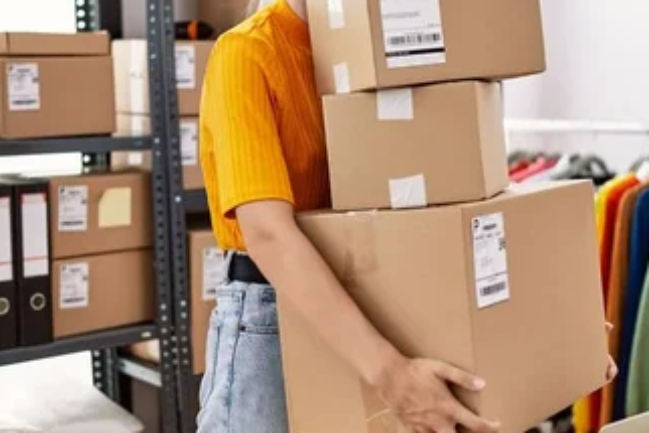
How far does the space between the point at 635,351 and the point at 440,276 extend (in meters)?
1.70

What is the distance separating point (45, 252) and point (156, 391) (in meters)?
0.57

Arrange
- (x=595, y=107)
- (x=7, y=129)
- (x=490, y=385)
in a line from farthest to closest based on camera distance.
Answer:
(x=595, y=107), (x=7, y=129), (x=490, y=385)

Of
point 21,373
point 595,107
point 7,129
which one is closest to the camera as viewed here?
point 7,129

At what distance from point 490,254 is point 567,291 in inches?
7.6

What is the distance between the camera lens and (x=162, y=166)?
2.59m

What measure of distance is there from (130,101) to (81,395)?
2.30ft

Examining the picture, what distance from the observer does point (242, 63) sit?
1.53 m

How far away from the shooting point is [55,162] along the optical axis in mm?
2938

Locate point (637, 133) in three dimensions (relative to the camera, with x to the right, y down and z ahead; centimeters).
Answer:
(87, -23, 320)

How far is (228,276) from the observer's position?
1675 millimetres

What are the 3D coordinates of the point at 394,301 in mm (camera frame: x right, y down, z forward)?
(86, 105, 1424)

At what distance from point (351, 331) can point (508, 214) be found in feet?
0.79

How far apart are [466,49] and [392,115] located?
0.13 m

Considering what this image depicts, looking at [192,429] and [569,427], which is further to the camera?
[569,427]

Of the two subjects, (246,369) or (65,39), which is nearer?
(246,369)

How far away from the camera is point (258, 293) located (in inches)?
64.1

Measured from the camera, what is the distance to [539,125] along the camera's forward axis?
3.23m

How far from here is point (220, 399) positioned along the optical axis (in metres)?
1.64

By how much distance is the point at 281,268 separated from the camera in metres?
1.46

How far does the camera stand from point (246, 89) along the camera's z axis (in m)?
1.52

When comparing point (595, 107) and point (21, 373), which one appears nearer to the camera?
point (21, 373)

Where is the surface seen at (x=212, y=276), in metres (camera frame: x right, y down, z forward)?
(-0.26, 0.14, 2.64)
